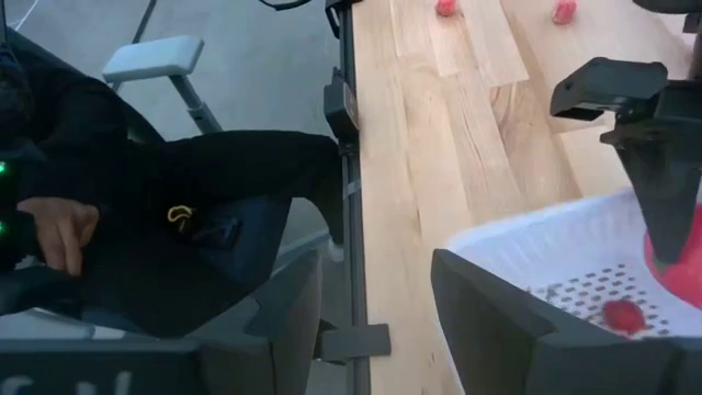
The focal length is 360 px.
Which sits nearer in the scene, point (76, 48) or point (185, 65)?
point (185, 65)

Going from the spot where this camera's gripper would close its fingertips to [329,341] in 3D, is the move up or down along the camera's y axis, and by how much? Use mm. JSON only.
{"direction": "down", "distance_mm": 108}

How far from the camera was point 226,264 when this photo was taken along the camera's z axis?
27.45 inches

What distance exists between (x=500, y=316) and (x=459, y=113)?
36.1cm

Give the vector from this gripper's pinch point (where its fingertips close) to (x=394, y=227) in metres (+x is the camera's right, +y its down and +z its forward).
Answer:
(0.035, 0.010, 0.247)

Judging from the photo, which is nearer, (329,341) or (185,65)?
(329,341)

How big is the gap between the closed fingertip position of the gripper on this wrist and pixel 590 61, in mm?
164

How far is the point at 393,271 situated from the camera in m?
0.336

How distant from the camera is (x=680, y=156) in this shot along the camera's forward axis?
0.179 m

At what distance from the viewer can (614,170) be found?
1.040 ft

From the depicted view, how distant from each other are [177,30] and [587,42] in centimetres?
259.4

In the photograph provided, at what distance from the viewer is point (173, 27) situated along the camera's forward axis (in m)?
2.381

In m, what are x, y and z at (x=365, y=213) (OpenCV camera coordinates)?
(0.018, 0.015, 0.373)

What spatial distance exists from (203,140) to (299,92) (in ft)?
3.248

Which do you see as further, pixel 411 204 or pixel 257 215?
pixel 257 215

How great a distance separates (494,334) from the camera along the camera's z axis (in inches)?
2.80

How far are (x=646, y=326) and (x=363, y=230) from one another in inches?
9.23

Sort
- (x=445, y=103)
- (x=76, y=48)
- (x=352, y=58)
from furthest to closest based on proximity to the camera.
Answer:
(x=76, y=48), (x=352, y=58), (x=445, y=103)

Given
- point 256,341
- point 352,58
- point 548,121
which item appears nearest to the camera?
point 256,341

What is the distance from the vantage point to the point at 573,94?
0.199 m

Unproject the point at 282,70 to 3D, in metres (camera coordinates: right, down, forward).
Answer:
(-0.332, -0.647, 1.794)

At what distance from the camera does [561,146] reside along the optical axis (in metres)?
0.343

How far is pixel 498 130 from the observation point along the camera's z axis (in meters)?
0.372

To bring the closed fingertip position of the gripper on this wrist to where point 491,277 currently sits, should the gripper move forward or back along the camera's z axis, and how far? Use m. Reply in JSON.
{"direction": "back", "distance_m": 0.024}

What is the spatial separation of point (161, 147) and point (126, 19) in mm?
2534

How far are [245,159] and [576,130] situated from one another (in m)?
0.577

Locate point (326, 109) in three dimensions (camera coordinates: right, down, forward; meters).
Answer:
(-0.024, -0.097, 0.385)
